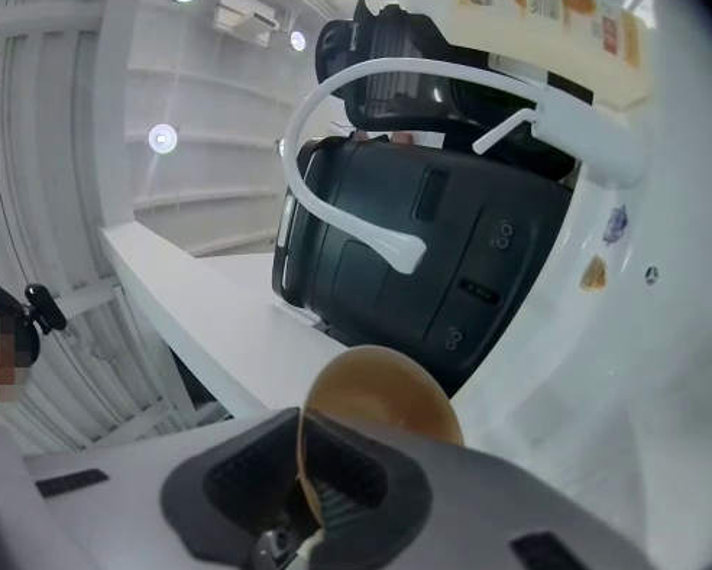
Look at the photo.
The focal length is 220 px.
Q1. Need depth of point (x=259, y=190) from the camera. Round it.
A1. 4.7 m

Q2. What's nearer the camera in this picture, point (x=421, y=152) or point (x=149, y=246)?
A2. Point (x=421, y=152)

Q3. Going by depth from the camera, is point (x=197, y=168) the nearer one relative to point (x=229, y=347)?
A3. No

